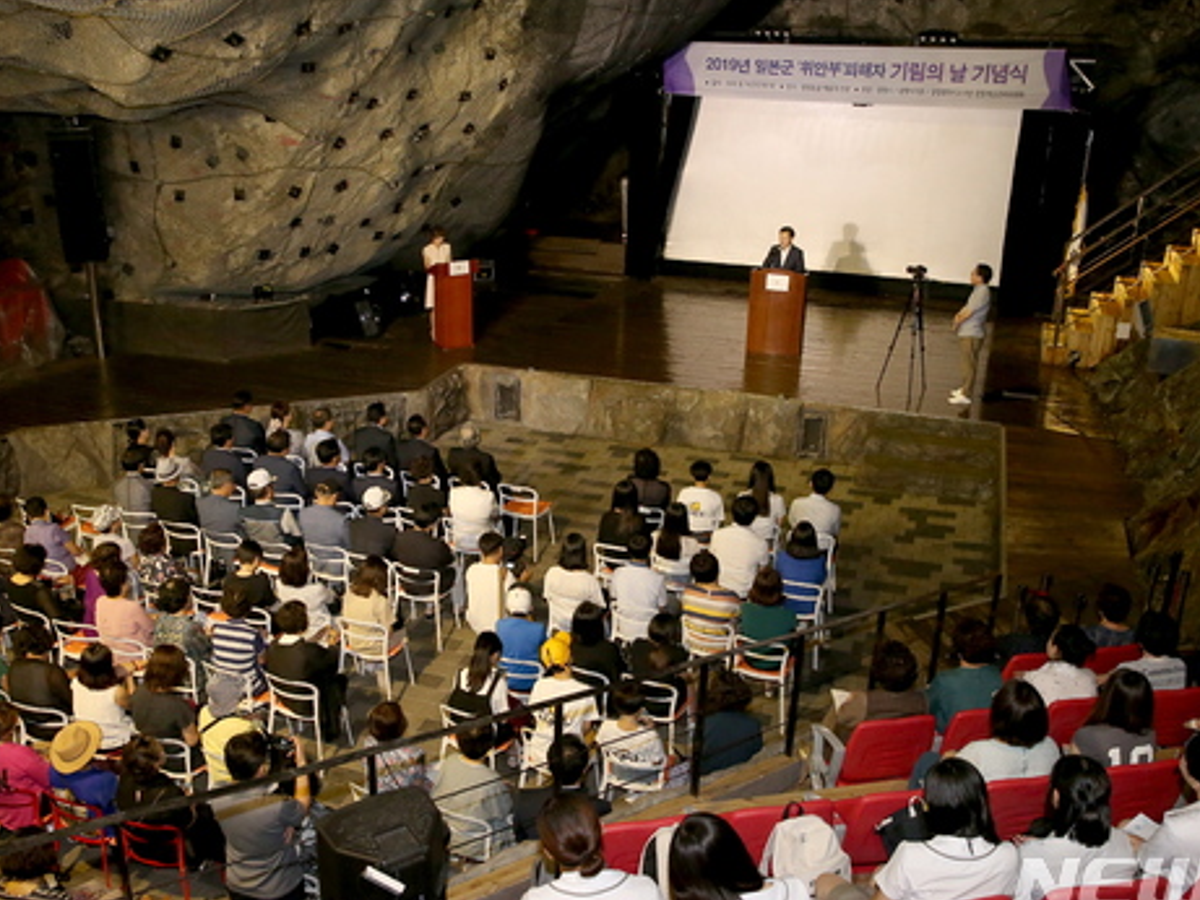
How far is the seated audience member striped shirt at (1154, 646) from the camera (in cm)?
530.9
